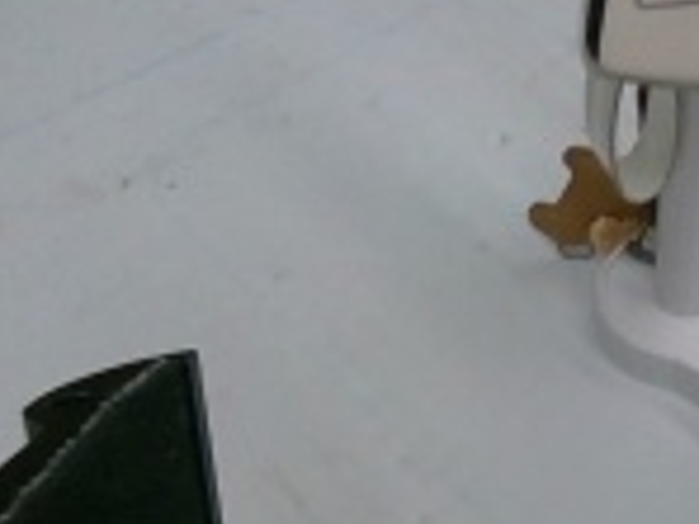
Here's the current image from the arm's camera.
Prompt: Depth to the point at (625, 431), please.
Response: The point at (625, 431) sits about 29.7 centimetres away.

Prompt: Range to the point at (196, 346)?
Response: 35.5 centimetres, roughly.

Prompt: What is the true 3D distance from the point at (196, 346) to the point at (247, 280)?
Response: Best guess: 3.1 centimetres.

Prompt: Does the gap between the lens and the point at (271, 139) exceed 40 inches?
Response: no

